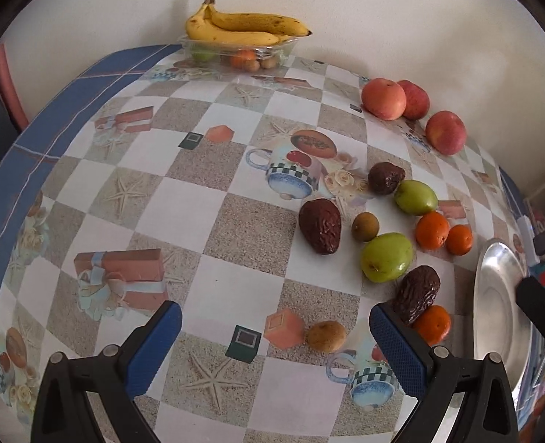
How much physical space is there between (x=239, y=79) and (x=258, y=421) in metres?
0.405

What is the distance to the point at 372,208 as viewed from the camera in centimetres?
21.7

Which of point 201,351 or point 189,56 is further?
point 189,56

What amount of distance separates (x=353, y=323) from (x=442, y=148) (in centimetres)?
32.9

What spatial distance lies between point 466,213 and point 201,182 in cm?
34.9

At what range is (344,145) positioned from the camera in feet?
0.820

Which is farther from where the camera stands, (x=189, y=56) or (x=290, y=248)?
(x=189, y=56)

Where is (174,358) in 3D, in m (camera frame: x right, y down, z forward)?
(-0.071, 0.098, 0.130)

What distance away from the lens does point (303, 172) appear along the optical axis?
223mm

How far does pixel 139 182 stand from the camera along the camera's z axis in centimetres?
19.4

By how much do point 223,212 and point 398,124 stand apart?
325mm

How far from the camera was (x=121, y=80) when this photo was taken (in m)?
0.290

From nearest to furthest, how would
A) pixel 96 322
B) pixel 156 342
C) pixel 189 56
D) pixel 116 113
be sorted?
pixel 156 342, pixel 96 322, pixel 116 113, pixel 189 56

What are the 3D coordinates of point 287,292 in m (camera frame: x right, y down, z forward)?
(0.012, 0.054, 0.166)

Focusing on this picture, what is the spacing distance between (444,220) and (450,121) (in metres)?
0.217

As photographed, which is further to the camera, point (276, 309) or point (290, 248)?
point (290, 248)

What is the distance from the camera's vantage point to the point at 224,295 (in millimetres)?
159

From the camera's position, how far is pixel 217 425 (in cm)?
11.0

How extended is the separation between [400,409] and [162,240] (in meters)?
0.260

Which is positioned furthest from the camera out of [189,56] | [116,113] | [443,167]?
[189,56]

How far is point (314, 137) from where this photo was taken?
0.249 m

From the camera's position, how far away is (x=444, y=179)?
10.20 inches

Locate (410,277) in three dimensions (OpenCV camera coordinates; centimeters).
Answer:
(12.1, 4.7, 16.6)
